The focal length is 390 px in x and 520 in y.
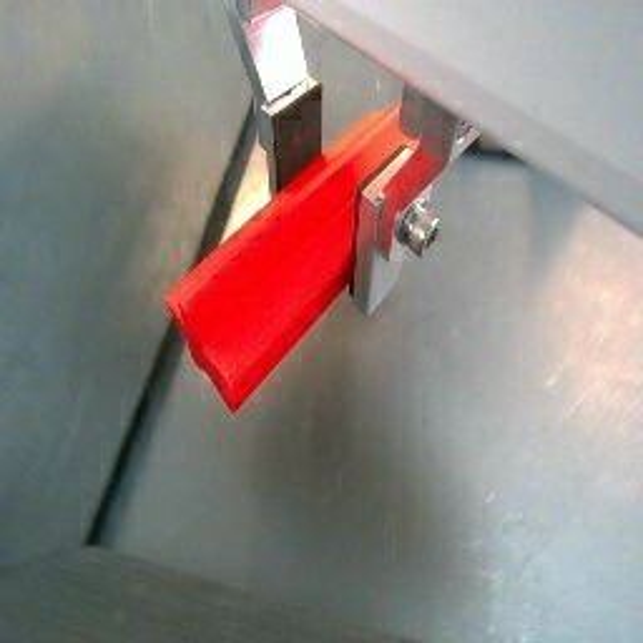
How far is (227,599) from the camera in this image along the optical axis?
126 mm

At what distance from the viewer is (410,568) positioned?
139 mm

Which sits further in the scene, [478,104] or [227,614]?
[227,614]

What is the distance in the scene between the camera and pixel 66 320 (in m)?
0.151

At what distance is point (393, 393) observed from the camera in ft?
0.562

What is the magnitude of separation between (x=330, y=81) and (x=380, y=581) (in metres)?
0.252

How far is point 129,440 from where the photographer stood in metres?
0.165

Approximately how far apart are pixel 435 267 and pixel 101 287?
0.158 meters

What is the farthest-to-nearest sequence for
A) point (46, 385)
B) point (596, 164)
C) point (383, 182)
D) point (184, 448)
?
point (184, 448) → point (46, 385) → point (383, 182) → point (596, 164)

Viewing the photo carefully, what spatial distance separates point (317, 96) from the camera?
0.146m

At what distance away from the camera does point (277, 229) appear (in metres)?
0.137

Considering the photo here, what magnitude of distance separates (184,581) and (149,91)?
180 mm

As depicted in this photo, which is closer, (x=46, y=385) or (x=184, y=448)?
(x=46, y=385)

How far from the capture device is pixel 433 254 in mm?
207

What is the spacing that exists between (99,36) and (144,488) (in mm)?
166

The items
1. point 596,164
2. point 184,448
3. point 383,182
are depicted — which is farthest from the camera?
point 184,448

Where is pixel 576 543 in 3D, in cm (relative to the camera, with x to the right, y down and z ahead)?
(9.5, 6.1, 14.1)

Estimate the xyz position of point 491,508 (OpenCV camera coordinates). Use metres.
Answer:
(0.067, 0.053, 0.148)

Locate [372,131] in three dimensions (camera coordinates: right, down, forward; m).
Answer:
(0.024, -0.058, 0.161)

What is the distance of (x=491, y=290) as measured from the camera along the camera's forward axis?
195 millimetres

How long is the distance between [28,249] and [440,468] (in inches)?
6.77

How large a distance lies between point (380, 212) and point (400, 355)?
7.4 cm

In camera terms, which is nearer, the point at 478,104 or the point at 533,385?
the point at 478,104
